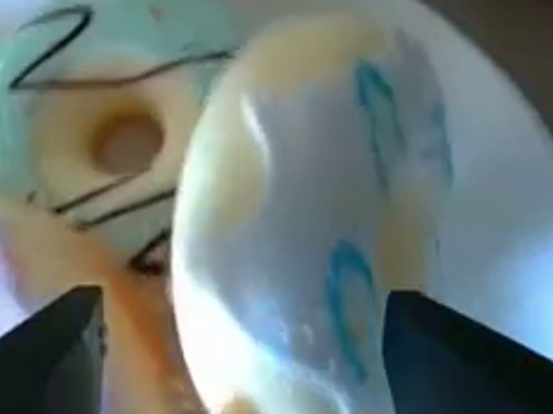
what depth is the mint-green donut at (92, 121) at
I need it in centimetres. approximately 17.4cm
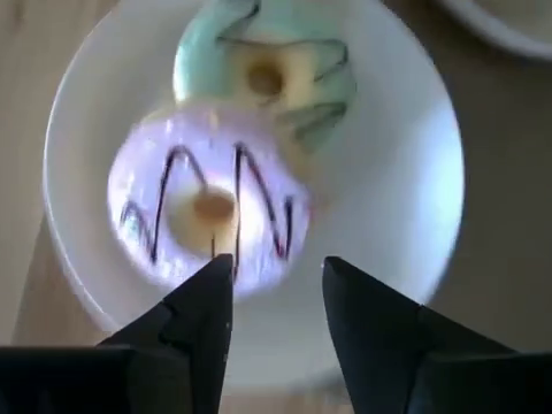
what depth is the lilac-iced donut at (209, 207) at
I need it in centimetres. approximately 13.4cm
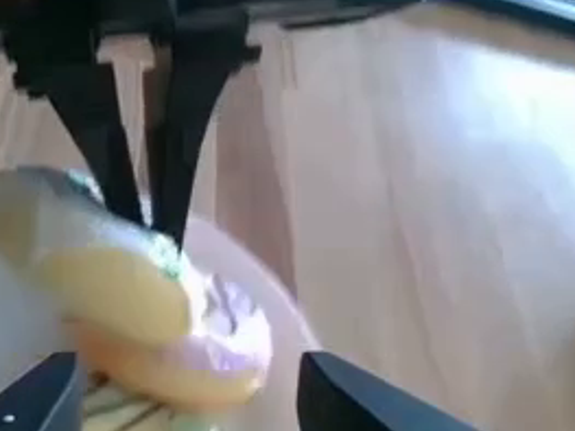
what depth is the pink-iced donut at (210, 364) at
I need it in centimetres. approximately 23.7cm
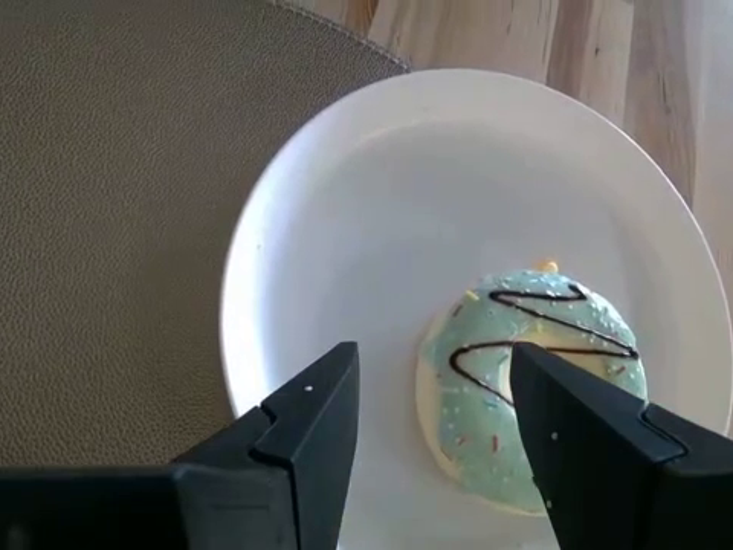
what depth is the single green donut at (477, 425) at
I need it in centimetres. approximately 15.0cm
